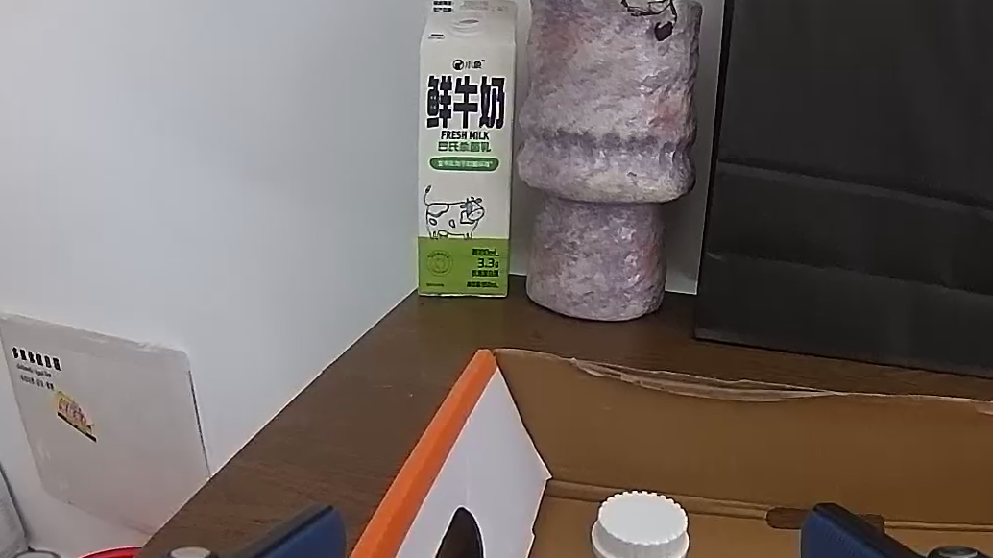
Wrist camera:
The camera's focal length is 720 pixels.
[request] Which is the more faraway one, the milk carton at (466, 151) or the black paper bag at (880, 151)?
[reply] The milk carton.
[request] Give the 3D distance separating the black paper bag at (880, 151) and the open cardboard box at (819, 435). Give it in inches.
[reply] 10.0 inches.
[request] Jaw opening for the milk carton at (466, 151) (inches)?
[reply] 2.8 inches.
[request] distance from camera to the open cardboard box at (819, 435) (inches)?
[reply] 12.0 inches.
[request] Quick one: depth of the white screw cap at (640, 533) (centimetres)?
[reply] 28.6 centimetres.
